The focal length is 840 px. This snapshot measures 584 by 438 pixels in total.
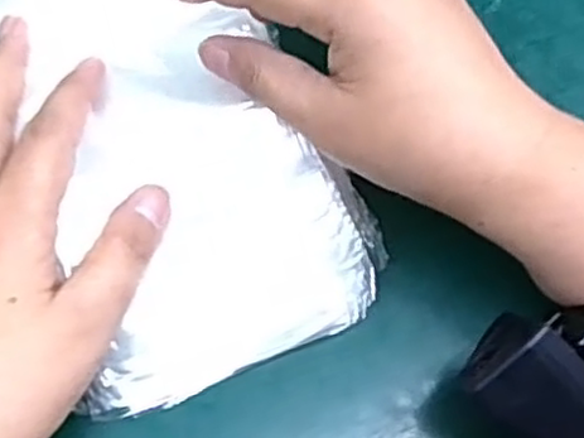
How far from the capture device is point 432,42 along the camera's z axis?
0.256 metres

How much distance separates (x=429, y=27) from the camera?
0.845 ft

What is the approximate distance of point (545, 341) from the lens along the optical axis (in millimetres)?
242

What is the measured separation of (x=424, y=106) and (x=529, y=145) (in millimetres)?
36

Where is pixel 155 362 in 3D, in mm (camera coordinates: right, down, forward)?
(-48, 51, 300)

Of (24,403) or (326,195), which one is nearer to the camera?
(24,403)

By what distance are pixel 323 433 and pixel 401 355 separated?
0.040 m

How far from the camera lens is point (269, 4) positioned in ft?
0.893

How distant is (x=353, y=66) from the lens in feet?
0.852

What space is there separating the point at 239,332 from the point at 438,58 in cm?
12.1

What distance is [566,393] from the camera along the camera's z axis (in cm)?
24.2

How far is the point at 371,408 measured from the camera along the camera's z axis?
299mm

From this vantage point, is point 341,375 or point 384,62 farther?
point 341,375

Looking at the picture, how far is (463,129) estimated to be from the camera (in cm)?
25.6

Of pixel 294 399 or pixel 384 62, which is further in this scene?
pixel 294 399

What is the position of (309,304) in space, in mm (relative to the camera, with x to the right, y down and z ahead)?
(6, 31, 302)

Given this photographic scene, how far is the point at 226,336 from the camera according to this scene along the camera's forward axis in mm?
304

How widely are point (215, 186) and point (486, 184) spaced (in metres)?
0.106

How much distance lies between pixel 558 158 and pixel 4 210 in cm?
17.6

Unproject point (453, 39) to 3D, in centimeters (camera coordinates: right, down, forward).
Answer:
(5.1, -5.7, 26.2)

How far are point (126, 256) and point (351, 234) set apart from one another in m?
0.079
